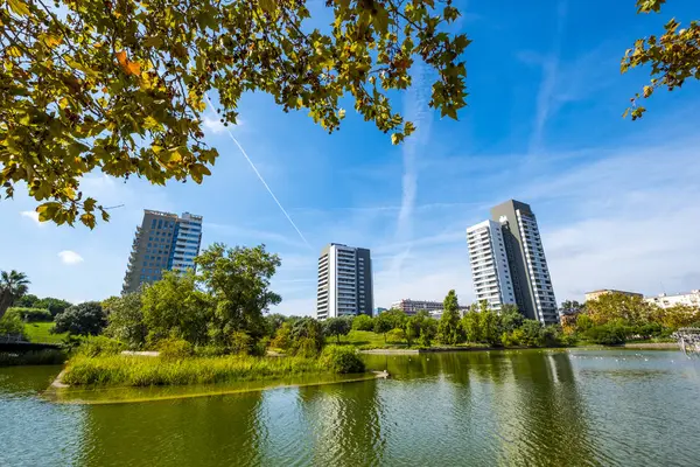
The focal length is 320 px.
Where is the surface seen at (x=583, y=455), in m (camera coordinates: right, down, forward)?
(6.39, 6.07, 8.61)

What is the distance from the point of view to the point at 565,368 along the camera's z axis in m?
26.3

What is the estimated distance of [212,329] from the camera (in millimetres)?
27078

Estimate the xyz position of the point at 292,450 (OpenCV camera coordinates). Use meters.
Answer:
(-1.64, 6.13, 8.93)

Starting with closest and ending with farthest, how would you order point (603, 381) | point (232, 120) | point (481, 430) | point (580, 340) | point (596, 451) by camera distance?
1. point (232, 120)
2. point (596, 451)
3. point (481, 430)
4. point (603, 381)
5. point (580, 340)

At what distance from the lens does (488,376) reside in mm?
22094

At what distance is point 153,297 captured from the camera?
30.0m

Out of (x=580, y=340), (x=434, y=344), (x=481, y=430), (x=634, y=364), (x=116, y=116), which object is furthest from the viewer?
(x=580, y=340)

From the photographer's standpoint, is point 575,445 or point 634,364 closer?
point 575,445

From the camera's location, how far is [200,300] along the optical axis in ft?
95.9

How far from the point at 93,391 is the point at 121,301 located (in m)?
25.0

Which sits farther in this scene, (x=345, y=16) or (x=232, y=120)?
(x=232, y=120)

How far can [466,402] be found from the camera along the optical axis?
47.5 feet

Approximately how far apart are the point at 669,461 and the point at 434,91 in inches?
468

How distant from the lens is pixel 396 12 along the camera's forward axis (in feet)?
7.06

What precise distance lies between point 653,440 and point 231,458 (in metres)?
12.4

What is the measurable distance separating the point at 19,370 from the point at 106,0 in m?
32.8

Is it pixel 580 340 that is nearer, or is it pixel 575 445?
pixel 575 445

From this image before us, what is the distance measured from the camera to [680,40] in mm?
3734

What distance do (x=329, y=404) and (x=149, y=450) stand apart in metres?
7.15

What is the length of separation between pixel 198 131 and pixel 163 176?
0.46 metres

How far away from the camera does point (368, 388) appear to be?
17422mm

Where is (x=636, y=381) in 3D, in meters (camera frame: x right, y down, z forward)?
(17.54, 9.04, 19.30)
